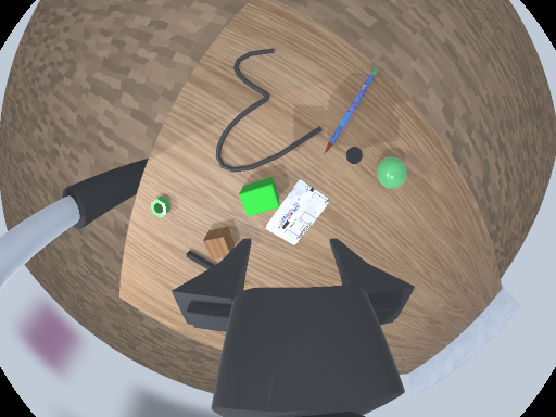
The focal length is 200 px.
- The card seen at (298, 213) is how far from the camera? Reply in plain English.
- The camera is 0.275m from the card seen at (298, 213).
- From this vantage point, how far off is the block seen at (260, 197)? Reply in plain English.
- It's roughly 0.224m from the lens.
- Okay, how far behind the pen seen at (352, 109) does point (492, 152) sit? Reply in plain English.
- It's 0.829m farther away.
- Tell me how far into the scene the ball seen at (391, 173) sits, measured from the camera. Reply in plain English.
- About 0.216m.
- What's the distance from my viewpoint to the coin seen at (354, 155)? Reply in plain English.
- That's 0.245m.
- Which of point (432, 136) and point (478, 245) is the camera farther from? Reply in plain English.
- The more distant is point (478, 245).
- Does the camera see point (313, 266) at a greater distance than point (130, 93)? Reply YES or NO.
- NO
